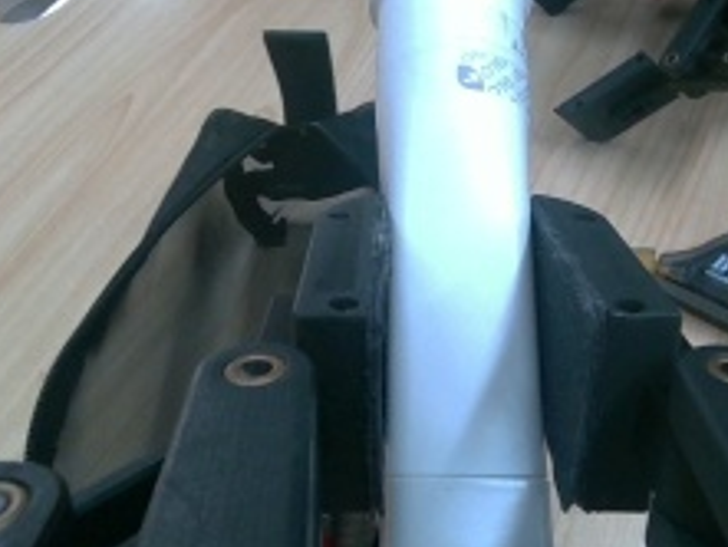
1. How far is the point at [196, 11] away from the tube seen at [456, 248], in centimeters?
~30.1cm
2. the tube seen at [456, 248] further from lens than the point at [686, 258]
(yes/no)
no
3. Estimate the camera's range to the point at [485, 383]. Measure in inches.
That's 3.5in.
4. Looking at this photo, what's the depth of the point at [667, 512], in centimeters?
Somewhere near 7.7cm.
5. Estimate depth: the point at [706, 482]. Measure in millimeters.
The point at [706, 482] sits about 64mm away.
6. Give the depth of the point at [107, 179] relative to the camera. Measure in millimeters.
Close to 296mm.
